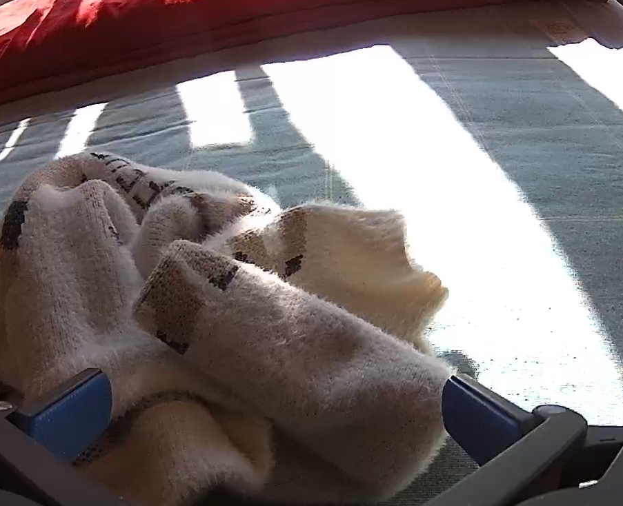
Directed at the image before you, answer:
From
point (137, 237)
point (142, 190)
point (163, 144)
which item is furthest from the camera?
point (163, 144)

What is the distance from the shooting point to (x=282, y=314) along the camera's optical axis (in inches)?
9.00

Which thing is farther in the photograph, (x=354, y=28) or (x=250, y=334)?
(x=354, y=28)

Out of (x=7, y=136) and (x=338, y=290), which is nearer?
(x=338, y=290)

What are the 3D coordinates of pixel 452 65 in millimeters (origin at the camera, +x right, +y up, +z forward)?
(188, 248, 631)

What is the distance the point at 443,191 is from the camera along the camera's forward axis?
17.26 inches

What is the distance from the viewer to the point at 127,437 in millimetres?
203

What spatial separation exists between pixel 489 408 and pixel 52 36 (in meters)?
0.988

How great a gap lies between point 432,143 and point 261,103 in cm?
23.9

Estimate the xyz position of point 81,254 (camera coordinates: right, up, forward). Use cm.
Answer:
(-11.9, -0.1, 24.7)

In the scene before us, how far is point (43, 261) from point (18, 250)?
2.0cm

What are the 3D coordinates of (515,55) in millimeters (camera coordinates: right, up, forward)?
(289, 275, 643)

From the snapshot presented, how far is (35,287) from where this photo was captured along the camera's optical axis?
0.230m

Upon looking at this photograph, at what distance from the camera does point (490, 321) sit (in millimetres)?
334

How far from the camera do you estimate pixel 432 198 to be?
43.5cm

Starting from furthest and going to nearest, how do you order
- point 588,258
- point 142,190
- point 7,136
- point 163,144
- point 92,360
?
point 7,136, point 163,144, point 588,258, point 142,190, point 92,360

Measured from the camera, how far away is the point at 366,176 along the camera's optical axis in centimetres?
47.4

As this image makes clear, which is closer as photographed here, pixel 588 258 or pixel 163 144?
pixel 588 258

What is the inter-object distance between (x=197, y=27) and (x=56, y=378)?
29.53 inches

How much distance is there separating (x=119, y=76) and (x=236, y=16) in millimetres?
235

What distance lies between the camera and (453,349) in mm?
320

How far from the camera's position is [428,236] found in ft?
1.315

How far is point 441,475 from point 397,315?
0.318ft
